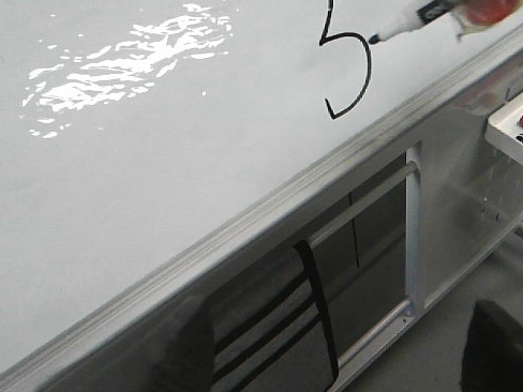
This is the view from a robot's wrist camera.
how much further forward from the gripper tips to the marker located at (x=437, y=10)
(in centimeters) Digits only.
16.8
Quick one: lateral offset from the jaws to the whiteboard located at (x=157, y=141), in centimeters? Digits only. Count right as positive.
-10.1
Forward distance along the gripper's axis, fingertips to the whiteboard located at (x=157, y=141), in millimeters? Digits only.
195
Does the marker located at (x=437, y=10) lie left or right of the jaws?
right
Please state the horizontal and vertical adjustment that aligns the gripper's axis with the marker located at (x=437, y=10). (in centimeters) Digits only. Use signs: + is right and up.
4.9, 6.1
